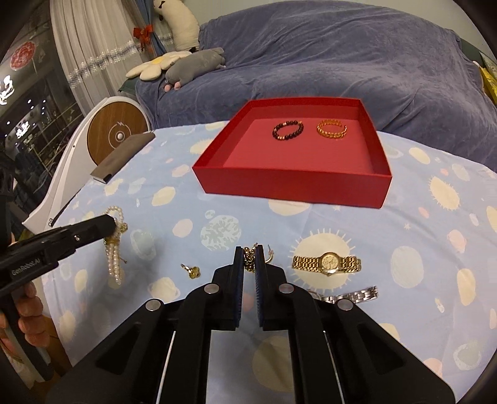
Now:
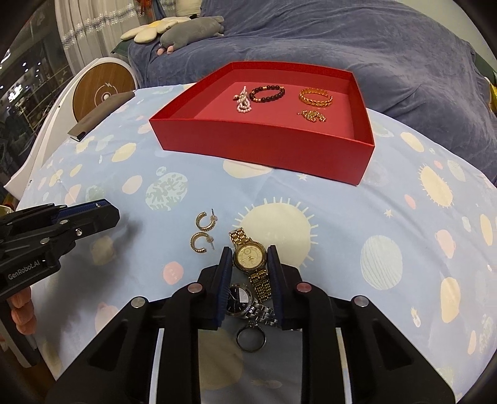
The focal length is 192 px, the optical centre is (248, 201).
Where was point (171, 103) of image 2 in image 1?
[207, 149]
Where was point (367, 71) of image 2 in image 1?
[367, 86]
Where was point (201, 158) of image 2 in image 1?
[246, 200]
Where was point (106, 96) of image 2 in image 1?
[119, 135]
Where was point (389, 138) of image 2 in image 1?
[400, 158]
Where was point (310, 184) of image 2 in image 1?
[344, 213]
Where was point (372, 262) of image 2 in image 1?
[399, 268]
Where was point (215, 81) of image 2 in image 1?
[239, 122]
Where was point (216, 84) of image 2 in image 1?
[240, 124]
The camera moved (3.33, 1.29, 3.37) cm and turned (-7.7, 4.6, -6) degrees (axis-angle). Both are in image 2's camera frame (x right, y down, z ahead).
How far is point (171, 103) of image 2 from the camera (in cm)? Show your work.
In image 1: (207, 149)
Lens distortion: too large to triangulate
Estimated depth: about 21.6 cm
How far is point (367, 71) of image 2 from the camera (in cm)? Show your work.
In image 1: (367, 86)
Lens distortion: too large to triangulate
Estimated depth: about 46.7 cm
